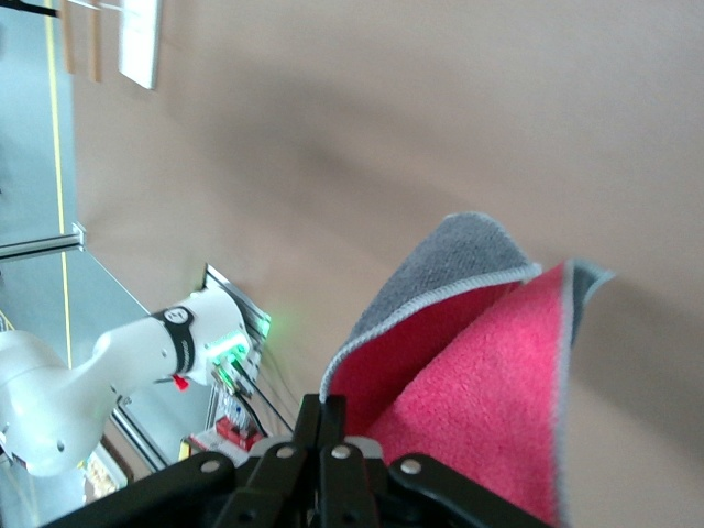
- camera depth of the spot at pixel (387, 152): 57.1cm
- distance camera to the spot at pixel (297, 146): 66.4cm
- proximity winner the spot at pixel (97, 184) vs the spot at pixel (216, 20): the spot at pixel (216, 20)
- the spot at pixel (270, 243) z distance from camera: 75.6cm
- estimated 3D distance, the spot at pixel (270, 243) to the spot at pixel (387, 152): 29.1cm
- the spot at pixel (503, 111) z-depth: 47.2cm
